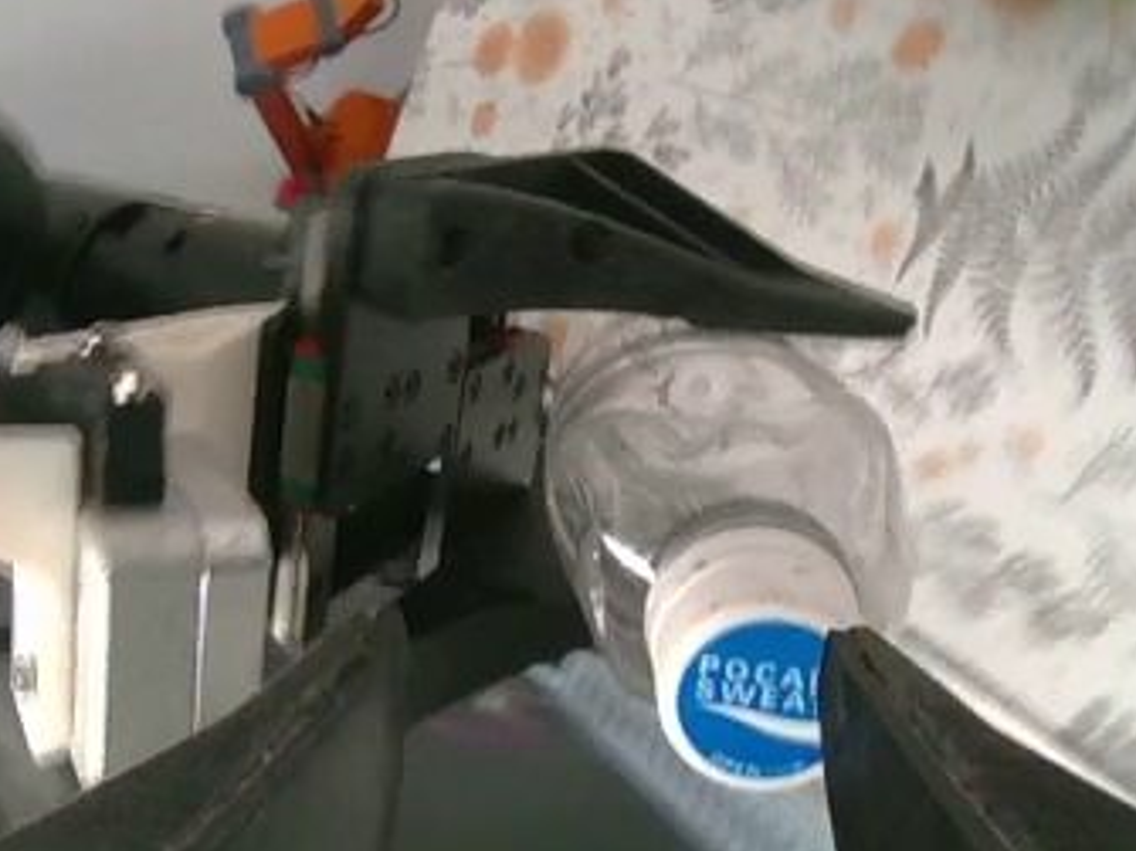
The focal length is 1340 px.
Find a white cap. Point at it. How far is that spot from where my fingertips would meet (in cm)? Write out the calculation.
Where the fingertips would meet: at (611, 644), depth ≈ 14.9 cm
White cap: at (744, 611), depth ≈ 17.3 cm
Forward = object depth − fingertip depth = 17.3 − 14.9 = 2.4 cm
Right of the fingertips ≈ 1.7 cm
Down from the fingertips ≈ -0.1 cm
Distance = √(forward² + right² + down²) = √(2.4² + 1.7² + (-0.1)²) = 2.9 cm
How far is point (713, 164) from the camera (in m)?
0.620
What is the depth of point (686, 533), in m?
0.198
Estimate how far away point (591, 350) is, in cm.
26.0
